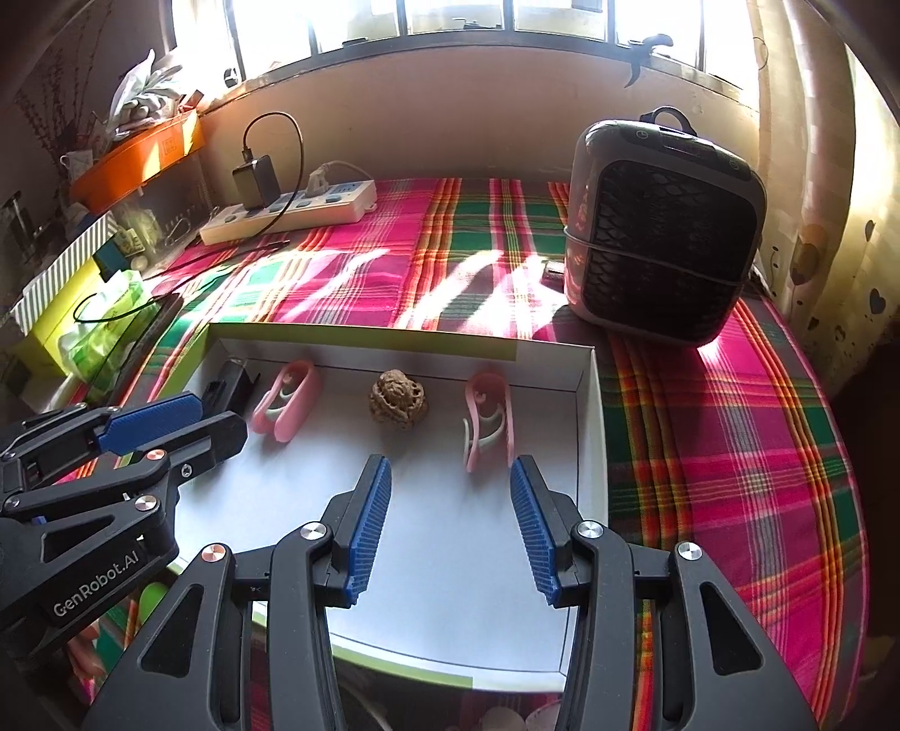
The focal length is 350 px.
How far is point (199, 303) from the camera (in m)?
0.275
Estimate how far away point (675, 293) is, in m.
0.159
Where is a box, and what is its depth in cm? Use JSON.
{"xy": [451, 608], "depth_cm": 11.8}
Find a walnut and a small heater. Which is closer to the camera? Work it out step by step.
Walnut: pixel (398, 402), depth ≈ 15.4 cm
Small heater: pixel (667, 211), depth ≈ 13.3 cm
Depths: 13.3 < 15.4
Answer: small heater
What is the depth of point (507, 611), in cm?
11.5
